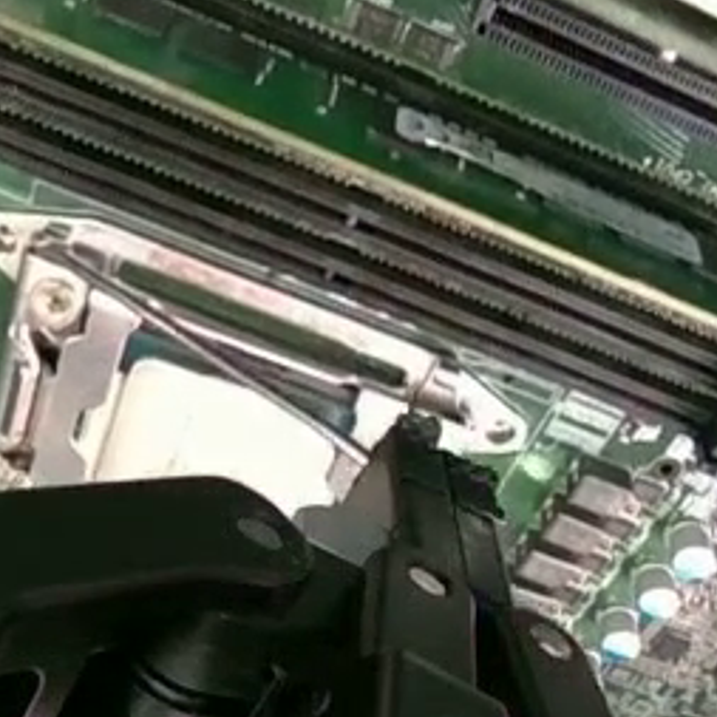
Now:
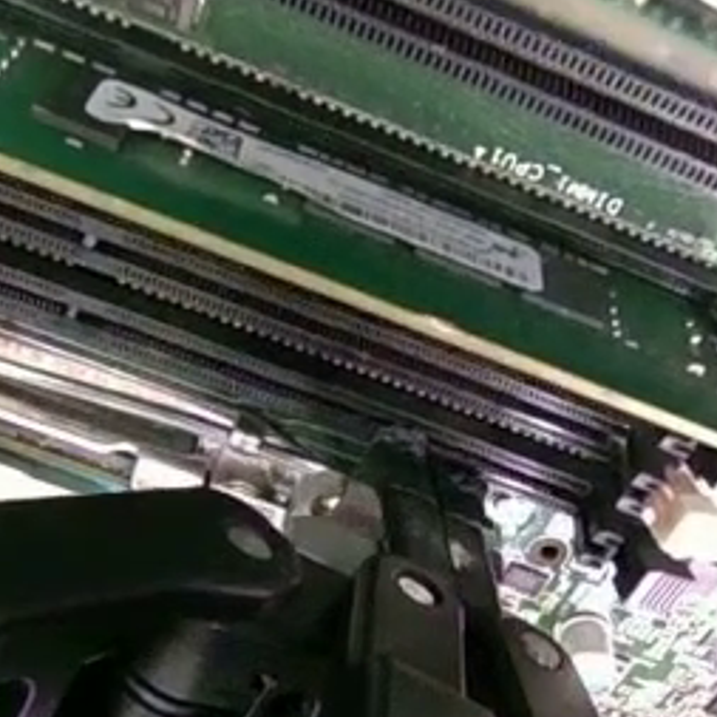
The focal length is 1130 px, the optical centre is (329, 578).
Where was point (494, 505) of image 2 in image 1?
[626, 434]
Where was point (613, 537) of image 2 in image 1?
out of view
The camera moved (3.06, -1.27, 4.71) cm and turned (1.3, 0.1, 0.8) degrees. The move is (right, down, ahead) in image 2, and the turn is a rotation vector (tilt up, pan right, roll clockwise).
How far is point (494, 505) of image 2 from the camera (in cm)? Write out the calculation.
In image 1: (626, 434)
Lens distortion: small
With the camera's turn undone = (626, 434) rotated by (-1.3, -0.1, -0.8) degrees = (621, 456)
Shift in x = 621 - 494 = 127 px
Pixels from centre = 621 - 329 = 292 px
Depth = (focal length * move right - pixels from centre * move ahead) / shift = (1130 * 3.06 - 292 * 4.71) / 127 = (3457.8 - 1375.32) / 127 = 2082.48 / 127 = 16.4 cm
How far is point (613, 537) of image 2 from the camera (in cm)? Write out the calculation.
In image 1: out of view, so can't triangulate
Depth by eye ~ 14.2 cm
